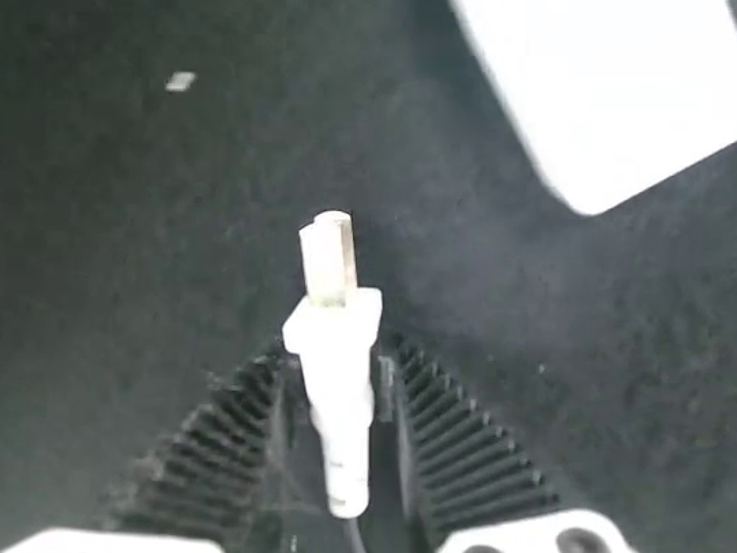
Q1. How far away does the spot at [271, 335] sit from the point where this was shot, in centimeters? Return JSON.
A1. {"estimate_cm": 12.1}

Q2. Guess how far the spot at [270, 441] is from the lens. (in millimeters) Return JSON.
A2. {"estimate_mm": 97}

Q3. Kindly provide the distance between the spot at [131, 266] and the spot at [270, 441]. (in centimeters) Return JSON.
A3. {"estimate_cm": 4.4}

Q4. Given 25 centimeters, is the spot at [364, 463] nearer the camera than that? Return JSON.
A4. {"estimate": true}

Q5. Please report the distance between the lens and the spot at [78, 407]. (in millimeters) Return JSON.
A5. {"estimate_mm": 127}

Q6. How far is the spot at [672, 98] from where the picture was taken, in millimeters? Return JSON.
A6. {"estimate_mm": 87}

